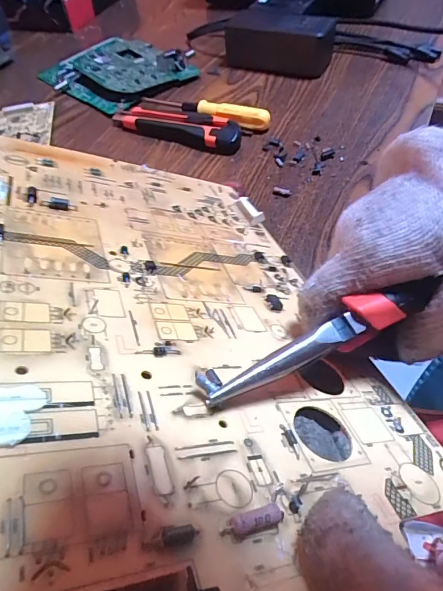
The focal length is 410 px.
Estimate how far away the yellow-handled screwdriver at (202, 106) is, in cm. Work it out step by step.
Opposite edges: (142, 100), (270, 121)
Physical size parallel to the image plane ≈ 14.5 cm
Size in pixels = √((270 - 142)² + (121 - 100)²) = 130 px
Distance = focal length · physical size / size in pixels = 410 · 14.5 / 130 = 45.7 cm
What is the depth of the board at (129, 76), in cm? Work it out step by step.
Opposite edges: (38, 77), (199, 70)
Physical size parallel to the image plane ≈ 21.5 cm
Size in pixels = √((199 - 38)² + (77 - 70)²) = 161 px
Distance = focal length · physical size / size in pixels = 410 · 21.5 / 161 = 54.8 cm
